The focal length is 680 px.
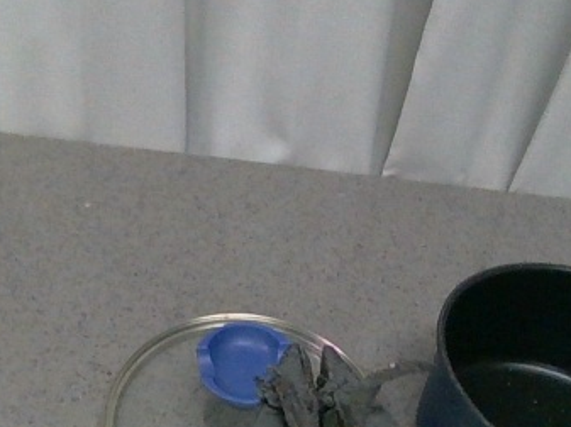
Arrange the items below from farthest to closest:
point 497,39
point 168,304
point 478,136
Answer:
point 478,136, point 497,39, point 168,304

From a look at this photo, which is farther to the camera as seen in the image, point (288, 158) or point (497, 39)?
point (288, 158)

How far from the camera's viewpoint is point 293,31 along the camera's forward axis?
608mm

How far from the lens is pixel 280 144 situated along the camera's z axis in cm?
67.4

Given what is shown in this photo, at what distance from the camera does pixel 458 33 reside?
0.58 metres

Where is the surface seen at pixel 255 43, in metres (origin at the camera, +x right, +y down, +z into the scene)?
(-0.028, -0.154, 0.620)

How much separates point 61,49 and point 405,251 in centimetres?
36.5

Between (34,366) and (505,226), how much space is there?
1.393 ft

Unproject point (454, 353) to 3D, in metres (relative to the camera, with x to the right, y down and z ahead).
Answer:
(0.106, 0.088, 0.429)

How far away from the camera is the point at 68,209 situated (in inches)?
22.89

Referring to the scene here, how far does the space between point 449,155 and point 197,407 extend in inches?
14.62

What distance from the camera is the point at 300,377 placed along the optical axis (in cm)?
9.0

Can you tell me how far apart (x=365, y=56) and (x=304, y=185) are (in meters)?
0.13

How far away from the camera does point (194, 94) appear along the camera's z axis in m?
0.66

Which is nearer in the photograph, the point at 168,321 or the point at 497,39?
the point at 168,321

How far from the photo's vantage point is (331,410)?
0.08 metres

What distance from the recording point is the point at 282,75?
0.63 m

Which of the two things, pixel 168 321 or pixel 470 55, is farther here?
pixel 470 55

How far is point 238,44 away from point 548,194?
1.095 ft

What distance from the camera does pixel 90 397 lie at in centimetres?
41.2

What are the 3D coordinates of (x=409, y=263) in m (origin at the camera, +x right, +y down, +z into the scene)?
(0.101, 0.042, 0.566)

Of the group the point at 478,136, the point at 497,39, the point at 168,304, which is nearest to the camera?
the point at 168,304

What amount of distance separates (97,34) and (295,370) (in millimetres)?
581
